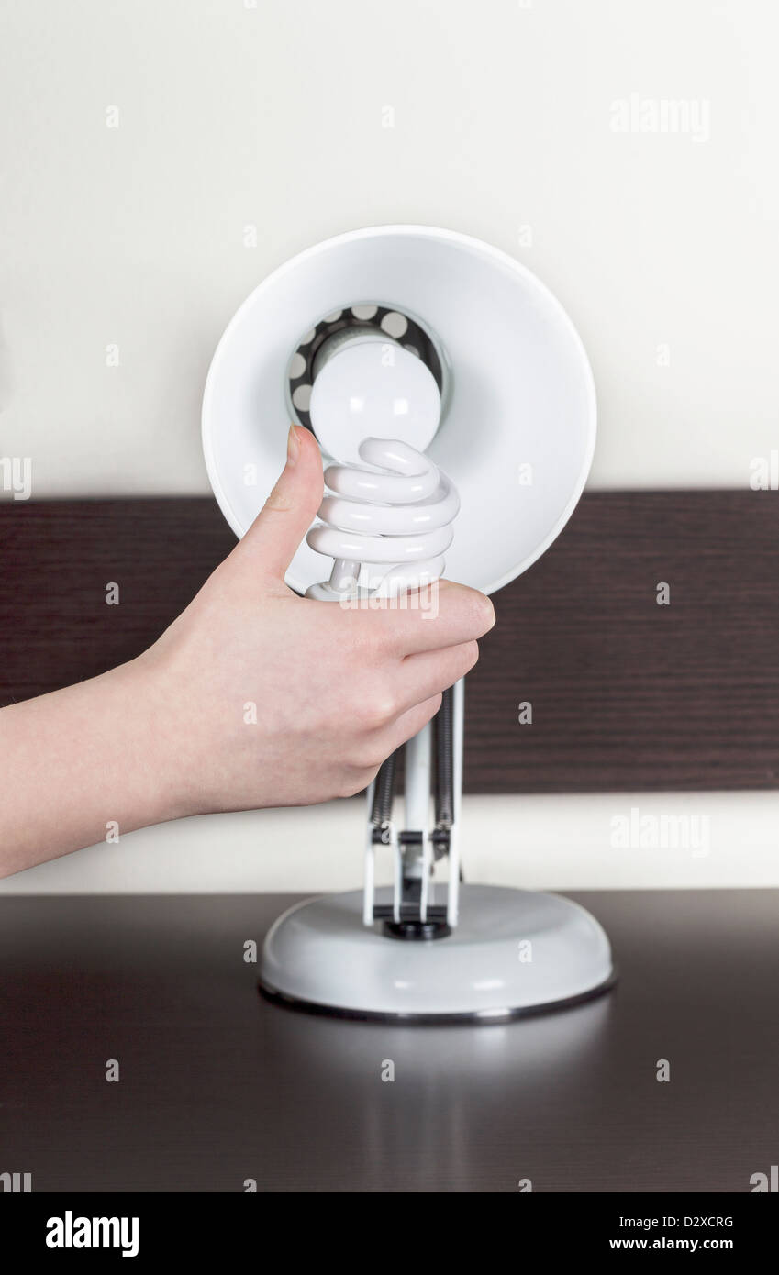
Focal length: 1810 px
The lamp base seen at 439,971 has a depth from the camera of 79.4 cm.
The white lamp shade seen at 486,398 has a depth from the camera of 79.6 cm.
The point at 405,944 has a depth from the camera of 80.6 cm.
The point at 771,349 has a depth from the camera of 99.8 cm.
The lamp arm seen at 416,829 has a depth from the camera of 83.4 cm.
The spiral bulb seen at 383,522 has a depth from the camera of 69.9 cm.
